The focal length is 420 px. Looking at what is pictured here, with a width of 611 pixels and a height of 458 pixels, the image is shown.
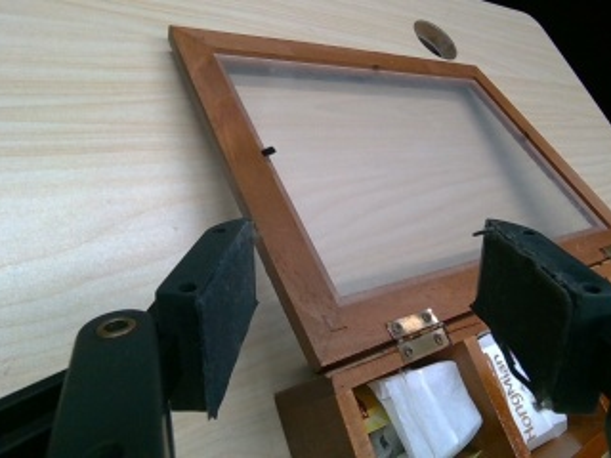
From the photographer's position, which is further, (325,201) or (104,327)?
(325,201)

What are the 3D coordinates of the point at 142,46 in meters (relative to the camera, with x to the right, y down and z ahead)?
(-0.087, -0.098, 0.228)

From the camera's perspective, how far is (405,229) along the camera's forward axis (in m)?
0.247

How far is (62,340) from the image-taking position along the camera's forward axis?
15.2cm

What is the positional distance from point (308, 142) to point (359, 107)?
0.194 feet

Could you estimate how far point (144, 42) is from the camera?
0.755 feet

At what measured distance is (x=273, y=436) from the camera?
0.165 meters

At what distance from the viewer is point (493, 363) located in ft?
0.592

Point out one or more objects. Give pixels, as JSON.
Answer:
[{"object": "glass-paned lid", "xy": [388, 172]}]

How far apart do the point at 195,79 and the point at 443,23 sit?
302 mm

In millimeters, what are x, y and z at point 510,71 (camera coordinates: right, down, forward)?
(215, -165, 418)

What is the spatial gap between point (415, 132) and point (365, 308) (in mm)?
183

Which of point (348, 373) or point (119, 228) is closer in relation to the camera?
point (348, 373)

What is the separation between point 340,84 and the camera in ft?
0.936

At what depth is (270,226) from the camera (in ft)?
0.536

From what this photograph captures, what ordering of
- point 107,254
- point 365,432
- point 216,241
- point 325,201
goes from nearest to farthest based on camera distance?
point 216,241 → point 365,432 → point 107,254 → point 325,201

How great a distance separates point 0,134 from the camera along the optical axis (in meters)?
0.177

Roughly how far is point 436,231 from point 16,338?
0.707 feet
